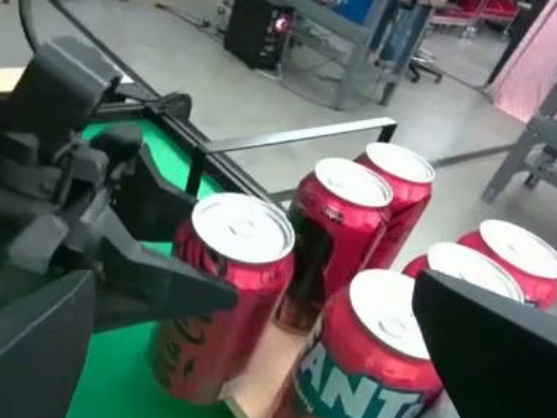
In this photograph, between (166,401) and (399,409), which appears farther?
(166,401)

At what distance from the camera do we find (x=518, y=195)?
3.069m

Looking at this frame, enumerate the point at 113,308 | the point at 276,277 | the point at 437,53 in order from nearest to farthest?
the point at 113,308 < the point at 276,277 < the point at 437,53

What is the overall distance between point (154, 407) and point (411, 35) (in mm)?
3624

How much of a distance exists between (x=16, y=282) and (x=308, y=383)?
15.2 centimetres

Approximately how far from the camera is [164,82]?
2.918 m

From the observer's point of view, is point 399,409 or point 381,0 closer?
point 399,409

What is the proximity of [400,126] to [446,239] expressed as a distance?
1.321 m

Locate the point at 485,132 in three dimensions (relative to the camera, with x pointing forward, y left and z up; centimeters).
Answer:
(393.3, -159.9, 59.4)

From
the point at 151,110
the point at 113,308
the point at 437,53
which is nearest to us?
the point at 113,308

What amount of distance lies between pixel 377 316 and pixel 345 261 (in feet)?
0.325

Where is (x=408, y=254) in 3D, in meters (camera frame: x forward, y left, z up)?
(2.167, -0.559, -0.199)

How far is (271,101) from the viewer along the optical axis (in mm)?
3131

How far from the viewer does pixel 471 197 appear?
112.41 inches

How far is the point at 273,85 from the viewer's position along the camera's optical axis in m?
3.394

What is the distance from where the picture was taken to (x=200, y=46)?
144.12 inches

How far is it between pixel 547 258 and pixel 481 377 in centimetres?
26.5

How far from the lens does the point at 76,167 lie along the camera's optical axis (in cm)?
22.6

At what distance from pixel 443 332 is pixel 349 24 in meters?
3.307

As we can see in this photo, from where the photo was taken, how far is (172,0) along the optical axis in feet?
13.893

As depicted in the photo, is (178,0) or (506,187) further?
(178,0)

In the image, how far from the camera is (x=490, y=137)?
385.4 cm

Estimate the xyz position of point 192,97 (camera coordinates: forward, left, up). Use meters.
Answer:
(2.856, 0.525, 0.675)
